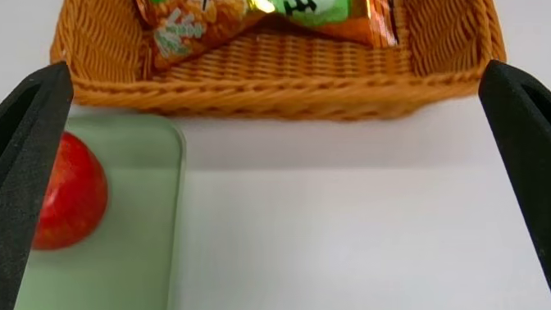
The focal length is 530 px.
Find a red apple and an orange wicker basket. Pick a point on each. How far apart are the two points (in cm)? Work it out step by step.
Red apple: pixel (76, 193), depth: about 33.3 cm
Orange wicker basket: pixel (378, 88), depth: about 31.9 cm
Gap in the image plane: about 19.6 cm
Depth gap = 33.3 - 31.9 = 1.4 cm
Straight-line distance = sqrt(gap in the image plane^2 + depth gap^2) = sqrt(19.6^2 + 1.4^2) = 19.6 cm
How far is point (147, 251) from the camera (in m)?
0.367
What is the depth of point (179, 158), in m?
0.401
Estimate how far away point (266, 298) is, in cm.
34.4
